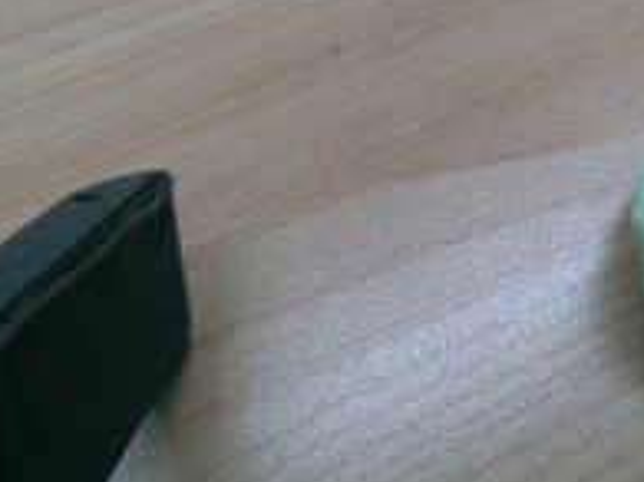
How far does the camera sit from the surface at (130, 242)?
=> 3.2 in
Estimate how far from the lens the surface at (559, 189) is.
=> 4.0 in
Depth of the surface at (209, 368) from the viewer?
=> 3.9 in
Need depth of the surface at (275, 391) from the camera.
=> 3.8 in
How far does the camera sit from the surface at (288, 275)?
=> 4.1 in
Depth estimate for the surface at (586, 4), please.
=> 4.5 in
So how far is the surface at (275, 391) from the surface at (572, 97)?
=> 2.5 in
